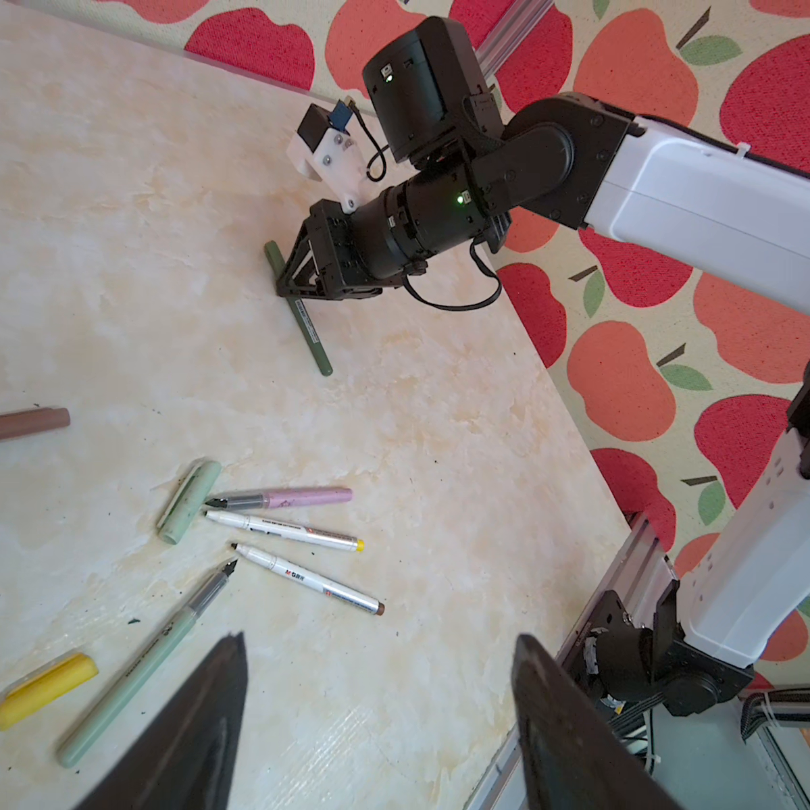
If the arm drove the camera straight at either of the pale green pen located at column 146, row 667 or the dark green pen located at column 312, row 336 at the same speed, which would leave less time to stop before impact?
the pale green pen
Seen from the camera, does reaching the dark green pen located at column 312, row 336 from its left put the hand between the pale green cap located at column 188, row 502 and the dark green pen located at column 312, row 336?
yes
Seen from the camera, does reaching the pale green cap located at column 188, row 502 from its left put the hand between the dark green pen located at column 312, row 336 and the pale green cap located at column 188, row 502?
no
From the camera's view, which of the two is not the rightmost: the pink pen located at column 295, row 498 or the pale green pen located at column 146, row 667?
the pale green pen
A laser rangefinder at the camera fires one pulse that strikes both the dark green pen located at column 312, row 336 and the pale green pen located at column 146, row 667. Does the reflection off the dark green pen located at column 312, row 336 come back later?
yes
